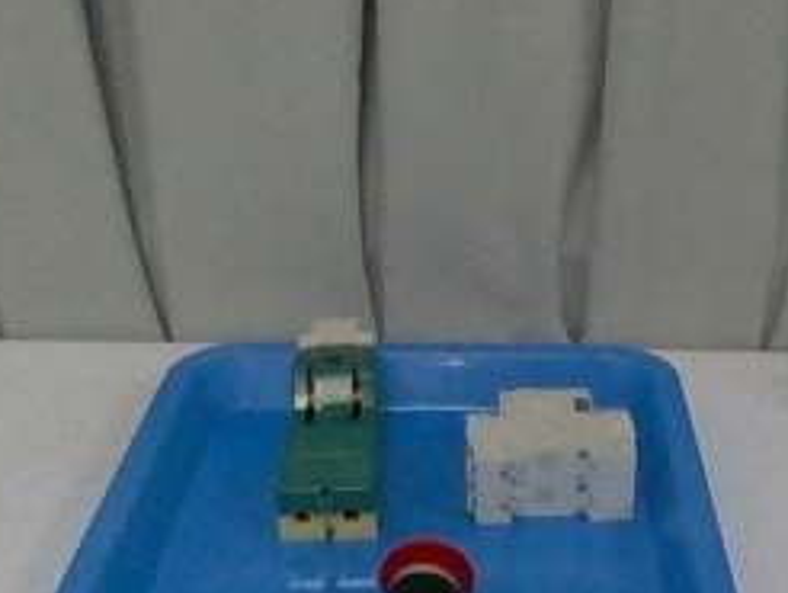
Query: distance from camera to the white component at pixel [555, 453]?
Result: Around 58.1 cm.
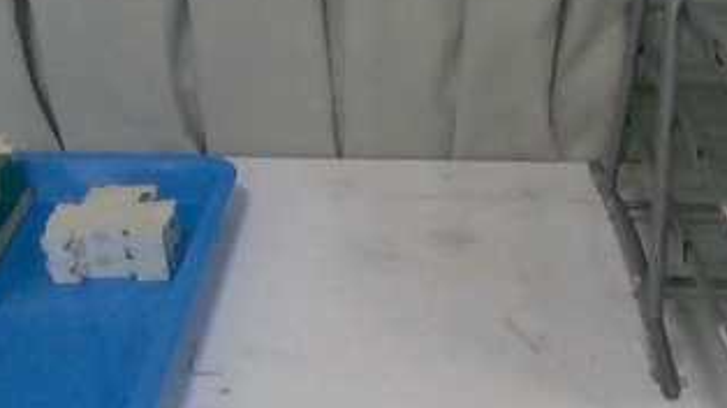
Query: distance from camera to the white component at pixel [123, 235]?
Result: Around 56.6 cm.
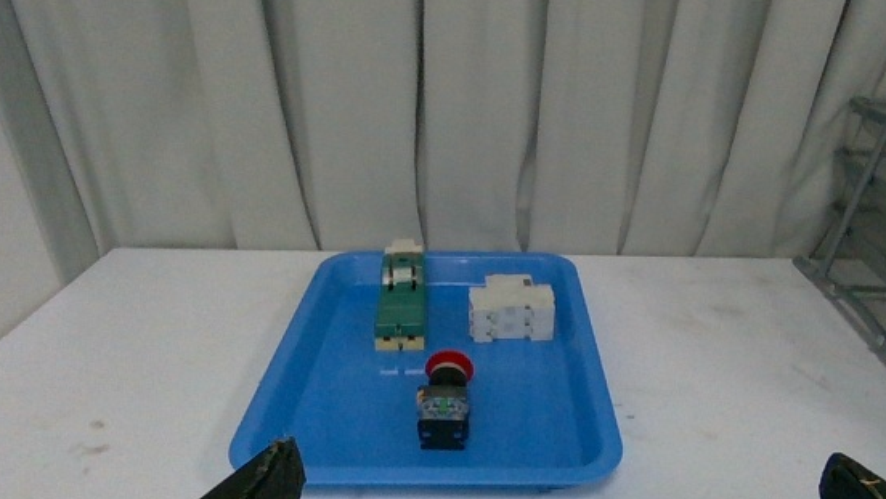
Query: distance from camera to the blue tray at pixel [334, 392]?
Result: Around 52.9 cm.
